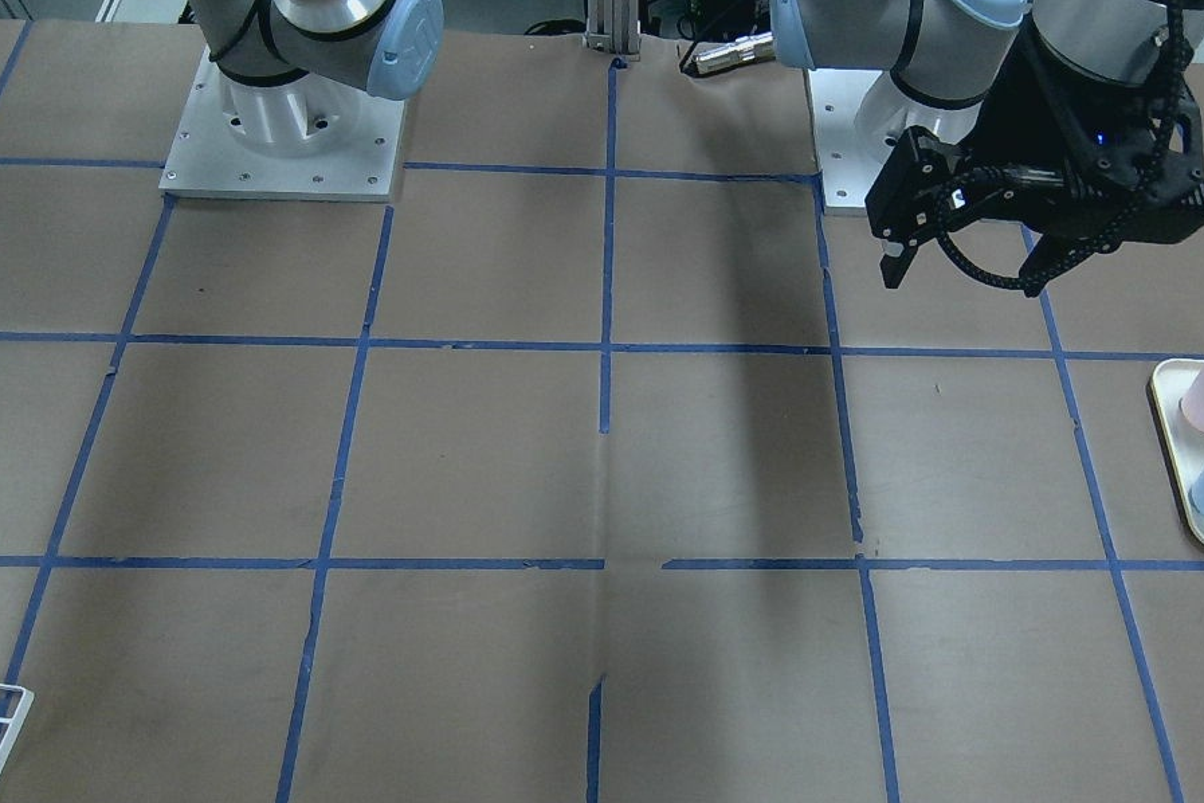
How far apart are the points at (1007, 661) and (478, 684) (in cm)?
46.2
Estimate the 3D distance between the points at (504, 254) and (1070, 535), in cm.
65.0
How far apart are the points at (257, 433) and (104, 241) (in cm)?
31.2
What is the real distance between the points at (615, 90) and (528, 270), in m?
0.296
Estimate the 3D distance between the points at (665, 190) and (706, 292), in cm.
15.6
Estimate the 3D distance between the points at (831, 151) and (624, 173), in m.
0.245
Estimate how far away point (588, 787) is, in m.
0.756
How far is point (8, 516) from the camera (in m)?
0.847
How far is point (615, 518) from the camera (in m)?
0.874
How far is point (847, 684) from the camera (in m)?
0.806
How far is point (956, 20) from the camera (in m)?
0.940
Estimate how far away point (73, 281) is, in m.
0.985
